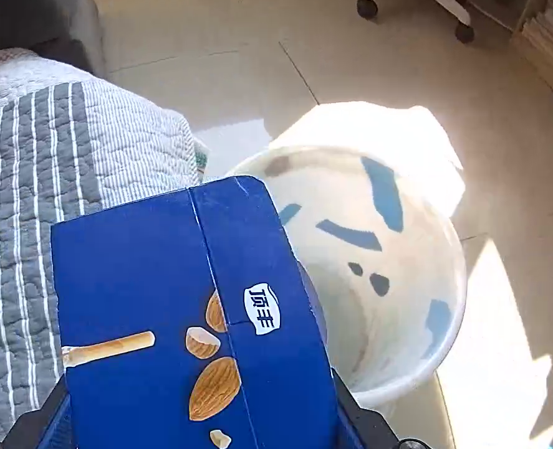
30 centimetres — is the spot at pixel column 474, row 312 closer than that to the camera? Nope
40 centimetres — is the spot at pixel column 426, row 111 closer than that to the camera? Nope
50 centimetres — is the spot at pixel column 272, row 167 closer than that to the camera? Yep
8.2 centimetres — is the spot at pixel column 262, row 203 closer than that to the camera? Nope
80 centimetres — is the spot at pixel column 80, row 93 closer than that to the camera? Yep
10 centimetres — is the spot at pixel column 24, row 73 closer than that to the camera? Nope
